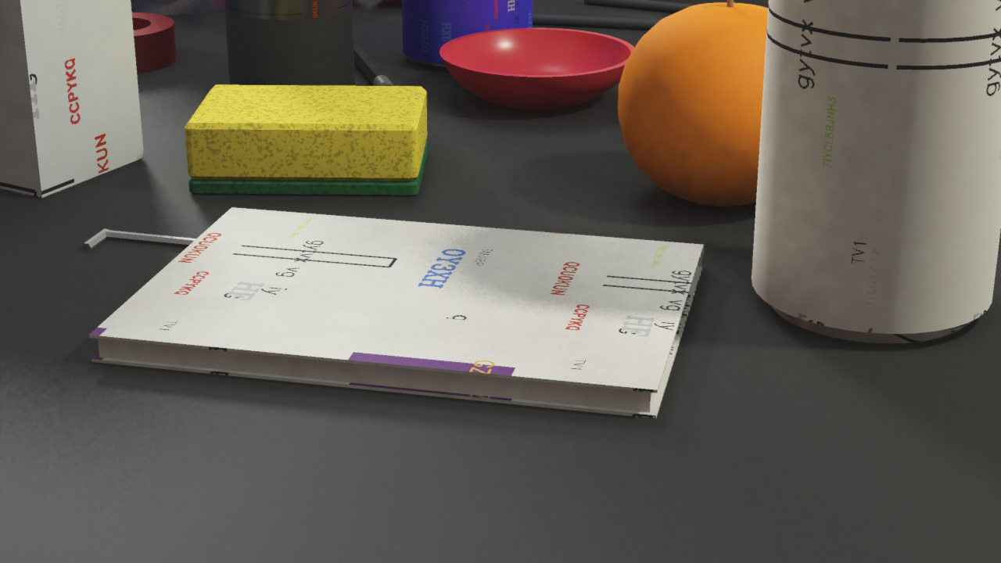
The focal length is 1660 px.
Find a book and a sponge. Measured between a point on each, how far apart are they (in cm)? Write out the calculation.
Book: at (417, 310), depth ≈ 52.2 cm
Sponge: at (308, 141), depth ≈ 64.2 cm
Gap across the image ≈ 8.0 cm
Depth gap = 64.2 - 52.2 = 12.0 cm
Distance = √(gap across the image² + depth gap²) = √(8.0² + 12.0²) = 14.4 cm
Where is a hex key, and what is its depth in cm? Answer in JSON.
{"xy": [136, 238], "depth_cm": 60.2}
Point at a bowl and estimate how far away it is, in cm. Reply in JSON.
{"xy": [536, 59], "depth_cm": 80.8}
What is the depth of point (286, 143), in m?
0.642
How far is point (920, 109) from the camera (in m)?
0.486
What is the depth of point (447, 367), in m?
0.483
